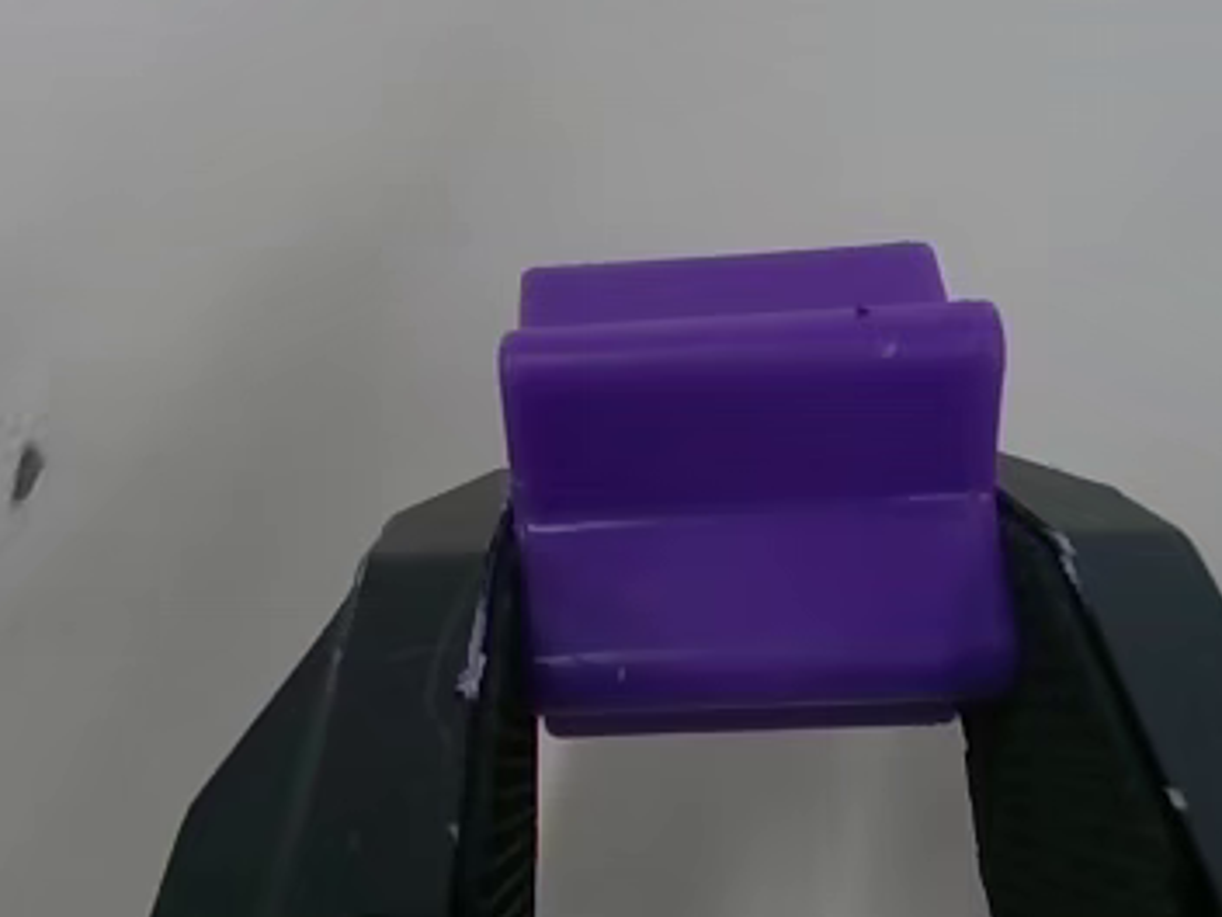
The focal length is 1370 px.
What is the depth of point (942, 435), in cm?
8.2
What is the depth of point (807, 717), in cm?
8.2
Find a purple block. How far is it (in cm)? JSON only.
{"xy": [755, 439], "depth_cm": 8.2}
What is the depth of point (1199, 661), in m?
0.066
